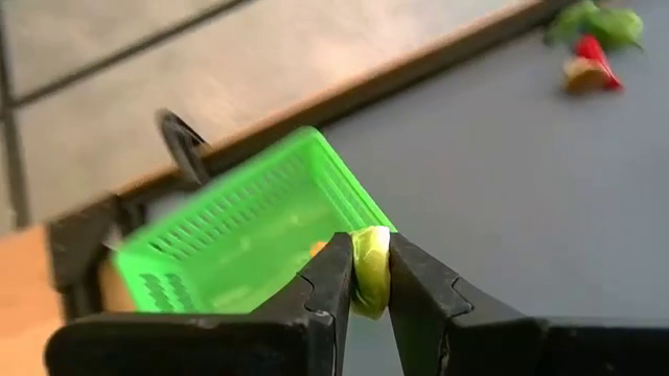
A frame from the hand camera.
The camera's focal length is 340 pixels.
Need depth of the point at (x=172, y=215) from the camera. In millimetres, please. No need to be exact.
213 millimeters, roughly.
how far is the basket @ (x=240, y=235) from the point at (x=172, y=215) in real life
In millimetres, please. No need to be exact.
It comes to 64 millimeters.
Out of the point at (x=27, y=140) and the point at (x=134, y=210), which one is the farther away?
The point at (x=27, y=140) lies farther out.
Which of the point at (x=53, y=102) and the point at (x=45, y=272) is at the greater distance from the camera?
Looks like the point at (x=53, y=102).
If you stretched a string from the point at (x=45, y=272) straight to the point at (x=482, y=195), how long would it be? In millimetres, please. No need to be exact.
Best guess: 378 millimeters.
